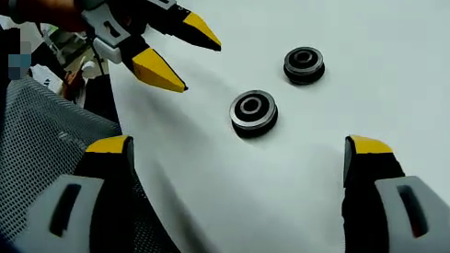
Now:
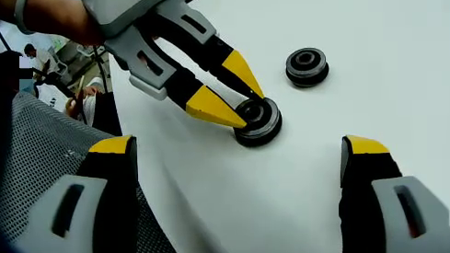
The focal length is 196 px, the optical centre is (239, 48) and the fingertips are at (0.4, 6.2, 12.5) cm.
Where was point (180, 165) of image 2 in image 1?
[174, 153]
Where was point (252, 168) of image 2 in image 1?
[247, 160]
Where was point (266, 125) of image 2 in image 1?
[263, 118]
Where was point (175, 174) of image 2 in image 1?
[169, 162]
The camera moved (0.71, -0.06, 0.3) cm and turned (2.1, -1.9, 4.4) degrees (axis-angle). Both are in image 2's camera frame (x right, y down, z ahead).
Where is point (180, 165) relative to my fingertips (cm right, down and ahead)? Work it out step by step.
Same point in image 1: (174, 153)
Lens distortion: too large to triangulate
Depth ≈ 15.2 cm
Right of the camera ≈ -5.4 cm
Down from the camera ≈ 10.9 cm
From the fingertips = (right, down, depth) − fingertips = (-5.4, 10.9, 15.2) − (0.4, 6.2, 12.5) = (-5.8, 4.7, 2.7) cm
Between the fingers? no
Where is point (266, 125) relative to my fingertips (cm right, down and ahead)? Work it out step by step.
Same point in image 1: (263, 118)
Lens distortion: too large to triangulate
Depth ≈ 14.1 cm
Right of the camera ≈ 2.1 cm
Down from the camera ≈ 6.0 cm
From the fingertips = (right, down, depth) − fingertips = (2.1, 6.0, 14.1) − (0.4, 6.2, 12.5) = (1.7, -0.2, 1.6) cm
Between the fingers? no
